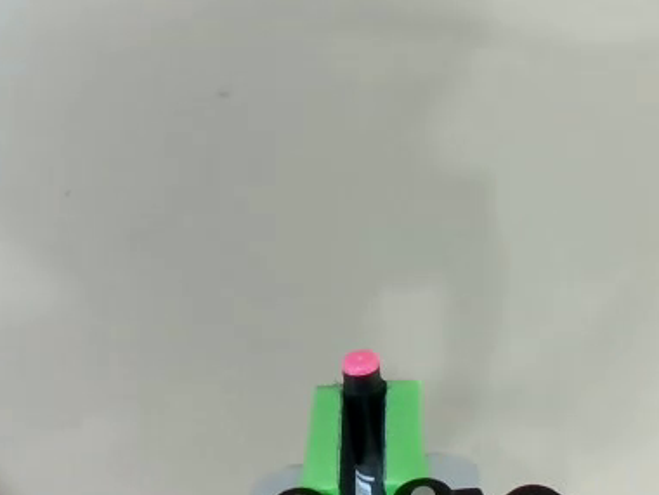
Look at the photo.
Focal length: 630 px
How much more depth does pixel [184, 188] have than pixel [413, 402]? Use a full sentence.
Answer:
The camera's distance to pixel [184, 188] is greater than its distance to pixel [413, 402] by 5.2 cm.
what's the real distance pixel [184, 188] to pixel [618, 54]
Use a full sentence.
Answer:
A straight line from pixel [184, 188] to pixel [618, 54] would be 14.5 cm long.
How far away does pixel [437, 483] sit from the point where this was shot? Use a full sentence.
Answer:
Pixel [437, 483] appears at a camera distance of 10.8 cm.
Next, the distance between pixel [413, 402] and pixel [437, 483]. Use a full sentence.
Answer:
In the real scene, pixel [413, 402] and pixel [437, 483] are separated by 3.0 cm, point to point.
